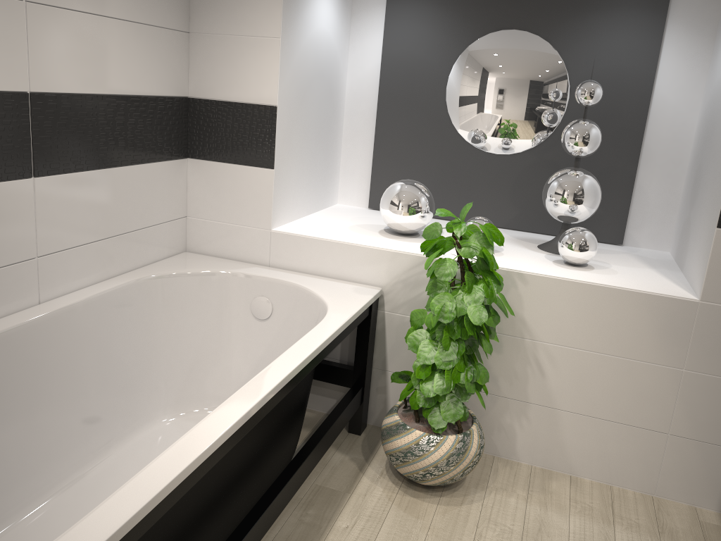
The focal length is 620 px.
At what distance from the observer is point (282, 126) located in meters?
2.81

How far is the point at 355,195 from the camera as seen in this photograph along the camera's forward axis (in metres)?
3.60

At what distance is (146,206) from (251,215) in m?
0.46

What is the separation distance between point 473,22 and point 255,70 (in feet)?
3.88

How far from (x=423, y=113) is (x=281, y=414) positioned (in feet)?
6.15

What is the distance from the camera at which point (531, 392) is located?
2.62 meters

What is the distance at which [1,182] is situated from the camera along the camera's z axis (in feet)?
6.54

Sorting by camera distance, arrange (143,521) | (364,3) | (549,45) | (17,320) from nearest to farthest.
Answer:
1. (143,521)
2. (17,320)
3. (549,45)
4. (364,3)

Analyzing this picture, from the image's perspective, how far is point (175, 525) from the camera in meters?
1.58

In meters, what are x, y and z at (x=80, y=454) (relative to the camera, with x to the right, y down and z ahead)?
(-1.04, 0.76, 2.31)

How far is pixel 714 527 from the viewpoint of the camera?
7.82 ft

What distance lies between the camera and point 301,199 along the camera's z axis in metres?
3.13

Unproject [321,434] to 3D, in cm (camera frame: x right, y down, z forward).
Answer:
(-15, 69, 234)

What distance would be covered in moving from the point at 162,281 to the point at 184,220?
0.42 meters

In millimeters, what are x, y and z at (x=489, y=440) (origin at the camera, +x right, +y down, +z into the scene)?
(565, 834, 2730)

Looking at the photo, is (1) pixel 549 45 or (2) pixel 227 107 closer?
(2) pixel 227 107

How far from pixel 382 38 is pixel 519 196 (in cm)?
112

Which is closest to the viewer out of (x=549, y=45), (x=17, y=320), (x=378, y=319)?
(x=17, y=320)

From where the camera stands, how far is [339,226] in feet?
10.0

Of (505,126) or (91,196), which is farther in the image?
(505,126)

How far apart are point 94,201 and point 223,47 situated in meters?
0.89

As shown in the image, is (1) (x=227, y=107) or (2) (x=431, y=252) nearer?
(2) (x=431, y=252)

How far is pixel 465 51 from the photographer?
3.20 meters
